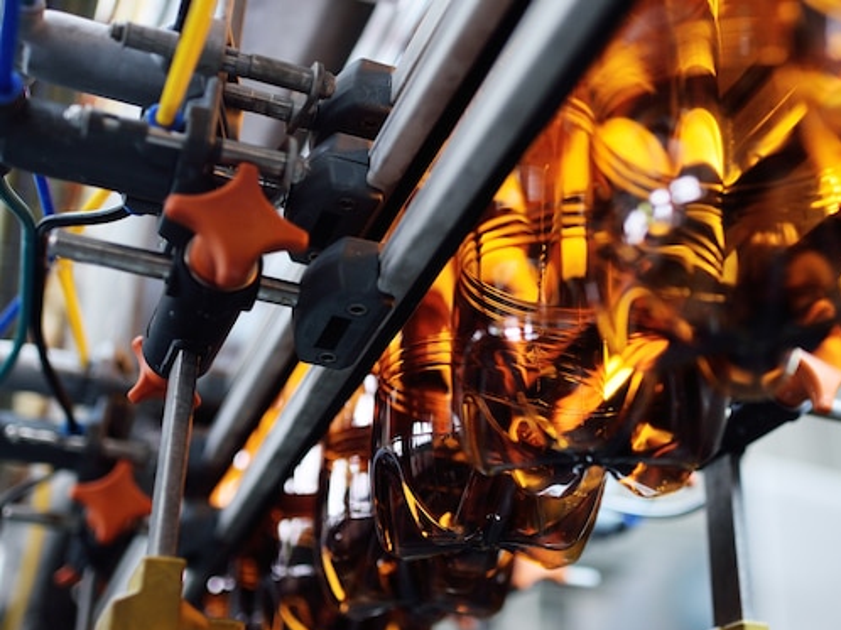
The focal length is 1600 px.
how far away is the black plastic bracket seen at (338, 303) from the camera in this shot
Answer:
around 70.2 cm
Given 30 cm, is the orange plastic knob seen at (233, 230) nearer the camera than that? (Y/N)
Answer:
N
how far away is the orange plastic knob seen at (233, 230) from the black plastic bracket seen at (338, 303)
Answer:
around 6.2 cm
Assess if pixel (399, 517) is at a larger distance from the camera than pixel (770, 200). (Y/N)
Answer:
Y
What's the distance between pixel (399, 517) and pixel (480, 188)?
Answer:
around 23.2 cm
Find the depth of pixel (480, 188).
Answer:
around 65.0 cm
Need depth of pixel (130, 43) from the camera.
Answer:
around 69.0 cm
